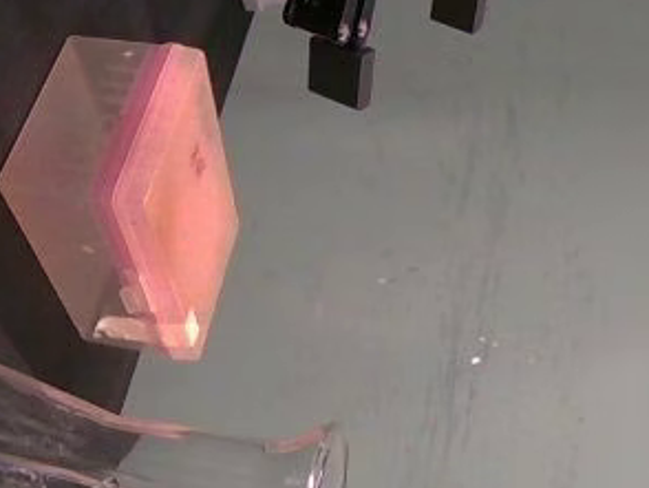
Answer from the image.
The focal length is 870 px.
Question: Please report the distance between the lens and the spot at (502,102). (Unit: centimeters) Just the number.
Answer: 106

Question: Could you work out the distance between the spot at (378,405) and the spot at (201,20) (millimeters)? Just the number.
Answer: 440

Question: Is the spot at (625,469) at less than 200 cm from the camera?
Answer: Yes

